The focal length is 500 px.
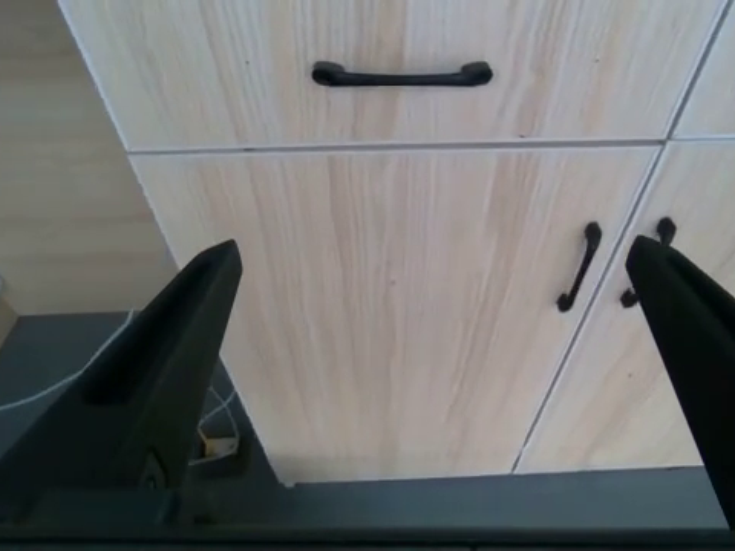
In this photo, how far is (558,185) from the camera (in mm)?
469

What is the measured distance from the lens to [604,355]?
27.90 inches

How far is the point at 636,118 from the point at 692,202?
145mm

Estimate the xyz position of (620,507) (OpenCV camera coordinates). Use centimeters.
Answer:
(51.3, 46.9, 97.9)

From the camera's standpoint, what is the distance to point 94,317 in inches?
52.51

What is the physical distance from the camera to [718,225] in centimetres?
53.0

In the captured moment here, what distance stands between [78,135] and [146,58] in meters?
0.724

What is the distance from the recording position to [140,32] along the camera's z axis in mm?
354

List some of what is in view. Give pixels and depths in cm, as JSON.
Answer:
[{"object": "cabinet doors", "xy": [372, 276], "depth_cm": 55.5}]

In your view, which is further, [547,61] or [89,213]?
[89,213]

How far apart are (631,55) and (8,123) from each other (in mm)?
1038

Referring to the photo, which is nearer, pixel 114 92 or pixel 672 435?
pixel 114 92

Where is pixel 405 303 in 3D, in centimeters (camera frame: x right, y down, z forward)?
(4.7, 3.3, 59.5)

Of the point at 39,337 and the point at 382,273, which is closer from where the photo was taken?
the point at 382,273

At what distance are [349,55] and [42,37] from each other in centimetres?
72.9

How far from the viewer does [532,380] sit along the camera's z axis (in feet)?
2.460

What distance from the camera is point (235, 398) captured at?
1.180 m

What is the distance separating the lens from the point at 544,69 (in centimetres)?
38.3
